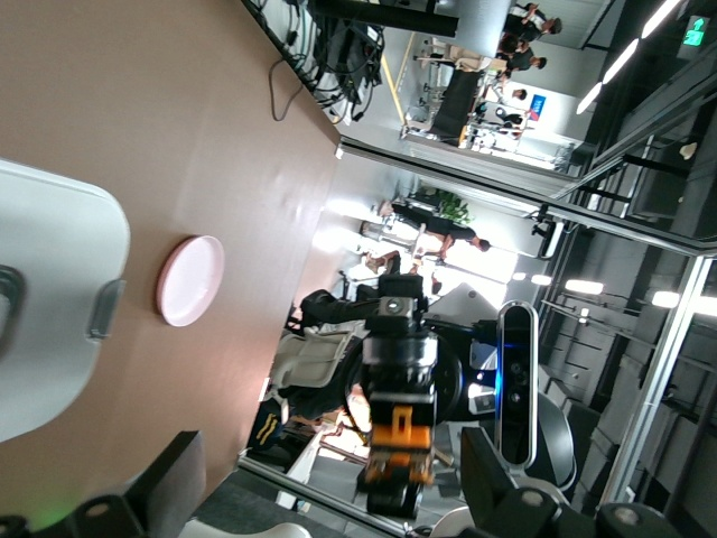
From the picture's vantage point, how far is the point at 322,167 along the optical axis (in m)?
1.398

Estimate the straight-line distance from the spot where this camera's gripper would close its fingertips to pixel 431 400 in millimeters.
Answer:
181

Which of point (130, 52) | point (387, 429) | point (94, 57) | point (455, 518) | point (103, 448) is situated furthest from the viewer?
point (103, 448)

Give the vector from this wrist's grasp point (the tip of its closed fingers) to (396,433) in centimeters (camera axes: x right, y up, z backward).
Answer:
(3.6, -5.8, -16.3)

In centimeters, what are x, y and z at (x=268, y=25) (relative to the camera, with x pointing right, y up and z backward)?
(-17.8, 47.2, -81.9)

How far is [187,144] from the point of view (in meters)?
0.725

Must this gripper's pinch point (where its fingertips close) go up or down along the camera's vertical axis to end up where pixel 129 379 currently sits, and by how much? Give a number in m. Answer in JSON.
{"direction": "down", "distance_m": 0.128}

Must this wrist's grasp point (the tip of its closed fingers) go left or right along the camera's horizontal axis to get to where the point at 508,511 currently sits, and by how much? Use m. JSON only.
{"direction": "right", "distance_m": 0.044}

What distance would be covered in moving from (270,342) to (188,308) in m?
0.603

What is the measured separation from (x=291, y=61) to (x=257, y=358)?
2.856 feet

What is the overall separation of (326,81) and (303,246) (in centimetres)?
51.9

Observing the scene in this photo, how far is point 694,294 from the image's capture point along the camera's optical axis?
4.261 ft

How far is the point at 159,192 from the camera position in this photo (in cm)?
69.6

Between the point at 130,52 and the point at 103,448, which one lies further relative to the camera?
the point at 103,448

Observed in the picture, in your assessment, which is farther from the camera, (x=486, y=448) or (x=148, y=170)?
(x=148, y=170)

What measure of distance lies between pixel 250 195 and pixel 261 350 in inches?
22.99

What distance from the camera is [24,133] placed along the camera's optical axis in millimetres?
463

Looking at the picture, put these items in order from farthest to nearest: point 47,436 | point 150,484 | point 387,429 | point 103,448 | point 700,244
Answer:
point 700,244, point 103,448, point 47,436, point 387,429, point 150,484

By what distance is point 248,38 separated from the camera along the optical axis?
2.588 feet

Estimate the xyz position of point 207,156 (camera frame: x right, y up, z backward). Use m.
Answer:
(-0.282, 0.215, -0.791)

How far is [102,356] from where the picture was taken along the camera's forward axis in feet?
2.262

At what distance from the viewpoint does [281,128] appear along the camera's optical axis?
103.9 cm

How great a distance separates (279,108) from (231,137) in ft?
0.647

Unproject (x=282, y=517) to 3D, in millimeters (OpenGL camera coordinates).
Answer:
(-260, -799, -1415)

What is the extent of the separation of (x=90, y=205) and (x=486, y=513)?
0.409m

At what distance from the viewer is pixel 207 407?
1.135 m

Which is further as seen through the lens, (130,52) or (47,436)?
(47,436)
